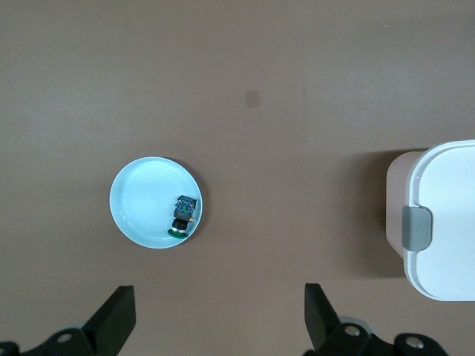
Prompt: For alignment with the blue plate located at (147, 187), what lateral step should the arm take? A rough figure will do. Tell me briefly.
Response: 0.18 meters left or so.

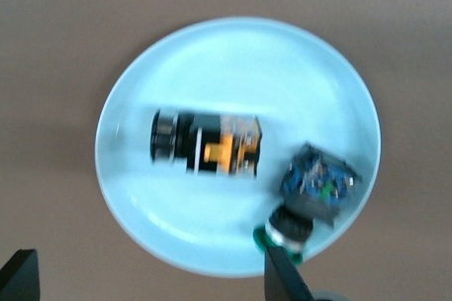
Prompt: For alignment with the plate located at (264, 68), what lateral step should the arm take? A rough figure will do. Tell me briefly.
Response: 0.07 meters right or so.

